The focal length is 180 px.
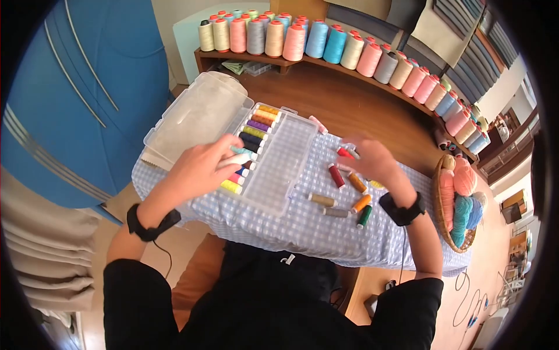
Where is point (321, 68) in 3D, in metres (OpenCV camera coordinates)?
(0.197, -0.424, 0.603)

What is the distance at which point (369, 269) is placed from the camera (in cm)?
48.4

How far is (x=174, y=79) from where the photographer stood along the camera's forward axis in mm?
1615

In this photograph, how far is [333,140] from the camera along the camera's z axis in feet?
1.42

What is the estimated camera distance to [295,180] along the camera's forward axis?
33.7cm

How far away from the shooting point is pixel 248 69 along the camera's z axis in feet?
1.74

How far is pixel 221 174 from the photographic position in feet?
0.82

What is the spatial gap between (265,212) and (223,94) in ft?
0.96

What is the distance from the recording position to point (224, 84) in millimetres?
403

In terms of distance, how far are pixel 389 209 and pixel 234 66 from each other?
0.60 m

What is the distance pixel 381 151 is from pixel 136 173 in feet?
1.78

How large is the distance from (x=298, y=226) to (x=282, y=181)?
0.10 meters

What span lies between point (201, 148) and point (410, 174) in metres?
0.53

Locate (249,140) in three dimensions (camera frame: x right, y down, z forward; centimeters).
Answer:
(-4.7, -6.9, 35.8)

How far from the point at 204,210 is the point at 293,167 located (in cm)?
21.3

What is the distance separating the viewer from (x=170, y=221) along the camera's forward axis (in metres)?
0.26

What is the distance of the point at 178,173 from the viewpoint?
21.2 cm

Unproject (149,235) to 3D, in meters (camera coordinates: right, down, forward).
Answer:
(-0.205, 0.101, 0.235)
